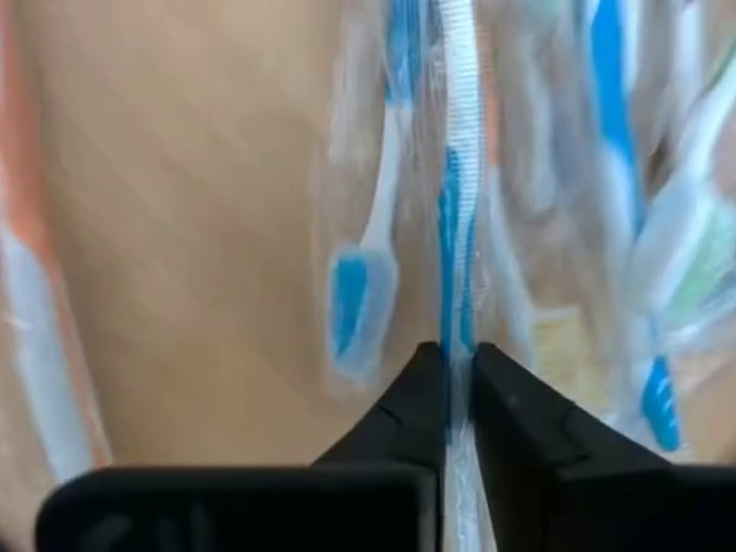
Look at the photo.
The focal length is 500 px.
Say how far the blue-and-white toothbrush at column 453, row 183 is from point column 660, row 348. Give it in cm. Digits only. 8
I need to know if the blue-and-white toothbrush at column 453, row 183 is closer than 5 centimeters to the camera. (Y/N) N
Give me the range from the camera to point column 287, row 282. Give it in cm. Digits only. 12
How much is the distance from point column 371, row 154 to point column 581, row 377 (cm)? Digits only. 8
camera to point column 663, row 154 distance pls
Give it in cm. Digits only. 12
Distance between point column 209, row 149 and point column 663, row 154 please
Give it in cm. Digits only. 11
